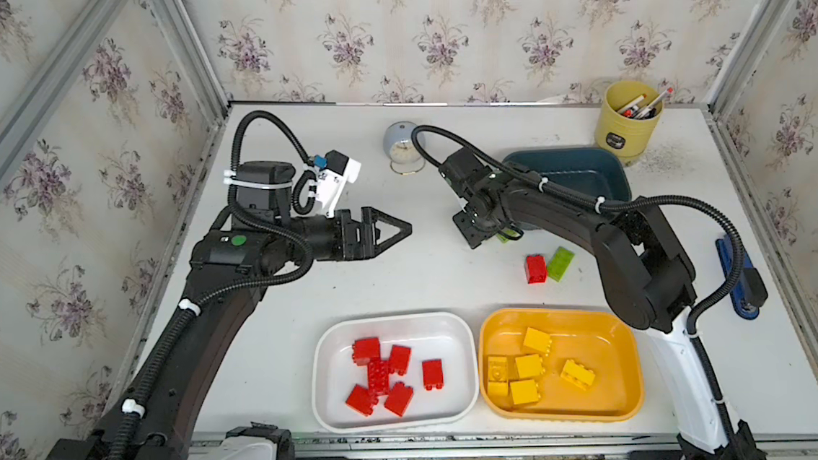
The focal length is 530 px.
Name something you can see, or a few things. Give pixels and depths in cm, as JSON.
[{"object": "yellow curved lego brick", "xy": [497, 369], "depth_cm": 85.1}, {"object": "yellow pen cup", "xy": [631, 113], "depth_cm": 108.2}, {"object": "yellow plastic tray", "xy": [537, 365], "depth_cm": 82.9}, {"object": "white plastic tray", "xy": [370, 372], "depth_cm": 81.4}]
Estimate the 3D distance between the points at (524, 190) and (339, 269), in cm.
43.2
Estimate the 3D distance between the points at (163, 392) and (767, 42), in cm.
121.2
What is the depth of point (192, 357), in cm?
45.7
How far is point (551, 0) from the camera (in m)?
1.112
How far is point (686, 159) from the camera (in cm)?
115.1
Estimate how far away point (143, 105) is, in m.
0.985
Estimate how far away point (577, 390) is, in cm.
82.6
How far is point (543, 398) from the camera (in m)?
0.810
